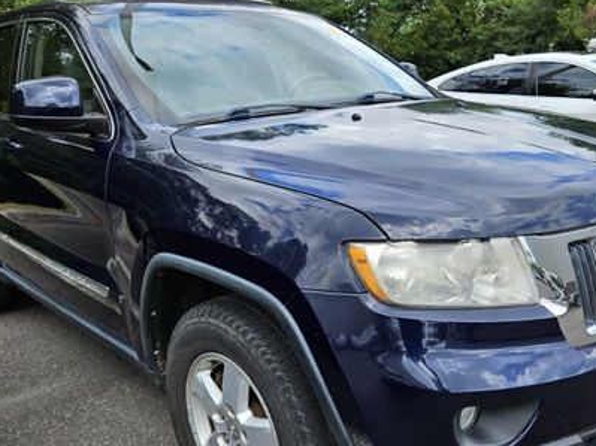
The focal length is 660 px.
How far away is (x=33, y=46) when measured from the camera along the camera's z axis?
3.21 m

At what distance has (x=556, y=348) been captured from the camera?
1.56 m

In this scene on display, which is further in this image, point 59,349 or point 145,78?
point 59,349

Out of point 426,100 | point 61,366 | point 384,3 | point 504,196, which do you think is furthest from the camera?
point 384,3

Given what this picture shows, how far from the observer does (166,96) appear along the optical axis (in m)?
2.50

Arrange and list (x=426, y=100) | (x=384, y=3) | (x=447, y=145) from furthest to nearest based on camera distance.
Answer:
1. (x=384, y=3)
2. (x=426, y=100)
3. (x=447, y=145)

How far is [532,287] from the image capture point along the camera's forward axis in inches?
62.4

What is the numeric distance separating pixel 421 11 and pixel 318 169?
83.9ft

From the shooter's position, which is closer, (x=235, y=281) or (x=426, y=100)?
(x=235, y=281)

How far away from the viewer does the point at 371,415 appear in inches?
61.2

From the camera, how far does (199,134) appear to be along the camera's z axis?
2.24m

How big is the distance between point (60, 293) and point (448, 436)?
2.09 meters

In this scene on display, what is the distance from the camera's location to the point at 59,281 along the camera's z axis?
298 centimetres

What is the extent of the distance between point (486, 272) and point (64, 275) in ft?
6.50

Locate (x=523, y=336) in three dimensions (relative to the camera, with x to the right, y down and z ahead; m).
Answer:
(0.54, 0.27, 1.55)

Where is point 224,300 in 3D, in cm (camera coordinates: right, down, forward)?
(-22, 24, 199)

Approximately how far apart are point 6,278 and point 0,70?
112 cm

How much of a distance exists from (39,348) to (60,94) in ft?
5.96

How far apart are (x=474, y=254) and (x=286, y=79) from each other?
1510 mm

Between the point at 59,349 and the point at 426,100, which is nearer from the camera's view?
the point at 426,100

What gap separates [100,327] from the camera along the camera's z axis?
275 centimetres

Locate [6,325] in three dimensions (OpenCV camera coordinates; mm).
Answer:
(-1805, 641, 4086)

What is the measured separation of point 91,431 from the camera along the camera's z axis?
9.21 ft
